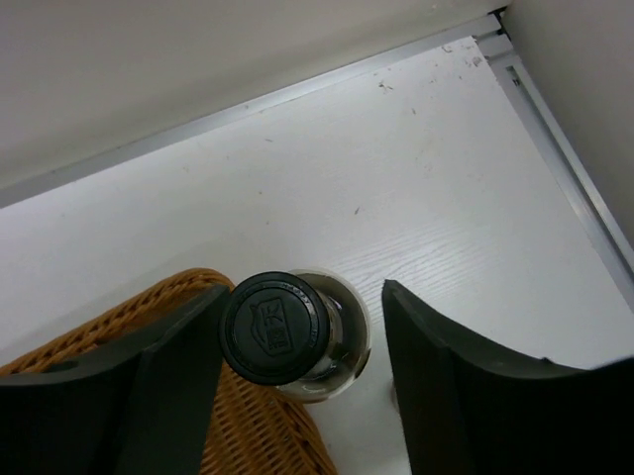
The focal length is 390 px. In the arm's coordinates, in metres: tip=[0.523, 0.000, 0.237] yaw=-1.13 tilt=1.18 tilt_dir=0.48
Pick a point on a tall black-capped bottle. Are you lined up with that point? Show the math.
Tall black-capped bottle: at (275, 327)
Spot straight below the gripper: (305, 291)
Gap right in the picture ≈ -0.004 m
Gap up in the picture ≈ -0.017 m
Picture right, in the arm's axes = (cos(yaw), sin(yaw)) = (cos(-1.13), sin(-1.13)) = (0.427, -0.904)
Picture up, in the arm's axes = (-sin(yaw), cos(yaw)) = (0.904, 0.427)
Move = gap right × picture right + gap up × picture up = -0.004 × (0.427, -0.904) + (-0.017) × (0.904, 0.427) = (-0.017, -0.004) m
New position = tip + move = (0.523, 0.000) + (-0.017, -0.004) = (0.506, -0.004) m
Distance to move = √((-0.017)² + (-0.004)²) = 0.017 m
Lined up (within 0.02 m)? 0.017 < 0.02, so yes
